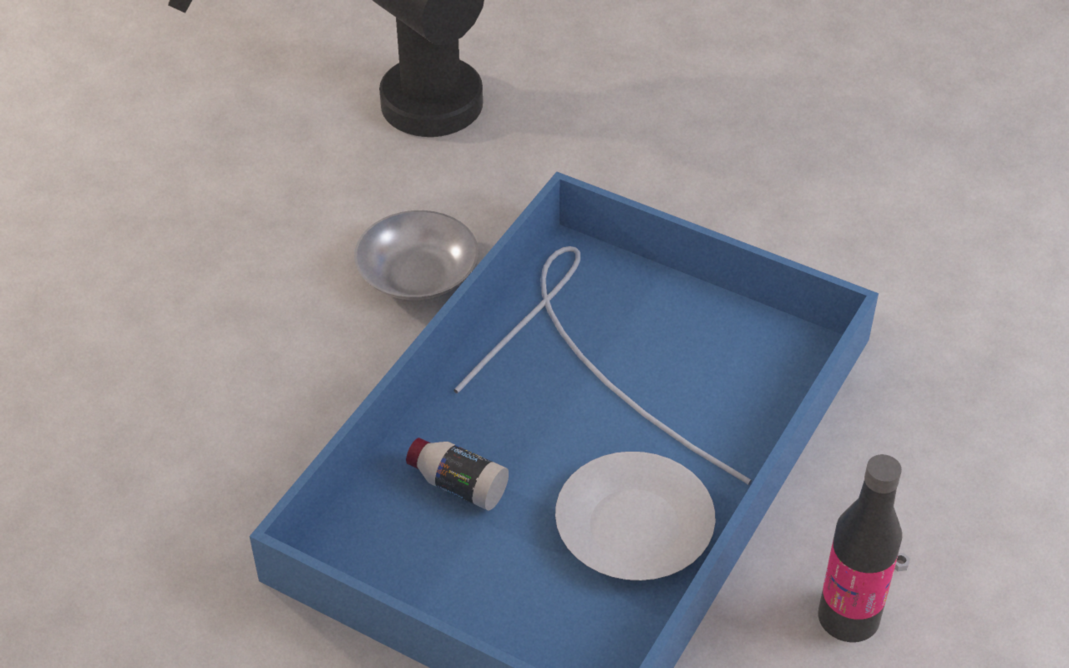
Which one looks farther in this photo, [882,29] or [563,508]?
[882,29]

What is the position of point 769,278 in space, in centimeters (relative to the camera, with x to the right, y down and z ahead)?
(26.2, -6.2, 189.9)

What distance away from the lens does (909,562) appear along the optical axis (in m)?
1.692

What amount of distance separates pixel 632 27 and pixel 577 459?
750 millimetres

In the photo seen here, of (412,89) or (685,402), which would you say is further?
(412,89)

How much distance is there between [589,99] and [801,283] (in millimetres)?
451

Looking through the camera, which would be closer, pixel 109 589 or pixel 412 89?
pixel 109 589

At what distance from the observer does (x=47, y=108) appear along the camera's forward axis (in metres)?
2.175

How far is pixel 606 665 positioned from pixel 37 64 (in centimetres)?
116.5

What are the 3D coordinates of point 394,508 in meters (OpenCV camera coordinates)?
(-0.143, 0.178, 1.736)

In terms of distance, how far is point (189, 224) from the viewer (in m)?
2.027

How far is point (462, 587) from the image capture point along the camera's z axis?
1.670 metres

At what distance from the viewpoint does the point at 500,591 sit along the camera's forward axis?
65.61 inches

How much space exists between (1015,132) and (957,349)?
0.393 m

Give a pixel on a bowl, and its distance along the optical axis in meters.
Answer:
(416, 255), 1.985 meters

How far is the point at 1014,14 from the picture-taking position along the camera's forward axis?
230.4cm

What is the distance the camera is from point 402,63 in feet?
6.889

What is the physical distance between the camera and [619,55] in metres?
2.245

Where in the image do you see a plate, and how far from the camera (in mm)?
[635, 515], 1724 mm
